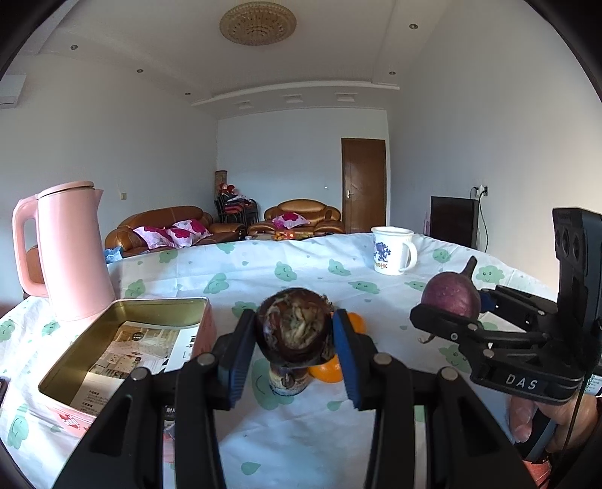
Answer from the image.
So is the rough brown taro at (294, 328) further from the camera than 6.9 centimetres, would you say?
Yep.

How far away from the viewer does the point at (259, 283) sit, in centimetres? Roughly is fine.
44 centimetres.

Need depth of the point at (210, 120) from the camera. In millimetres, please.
3943 millimetres.

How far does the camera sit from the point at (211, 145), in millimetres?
4150 millimetres.

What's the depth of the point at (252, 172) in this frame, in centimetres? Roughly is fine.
440 centimetres.

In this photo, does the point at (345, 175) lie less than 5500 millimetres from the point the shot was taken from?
Yep.

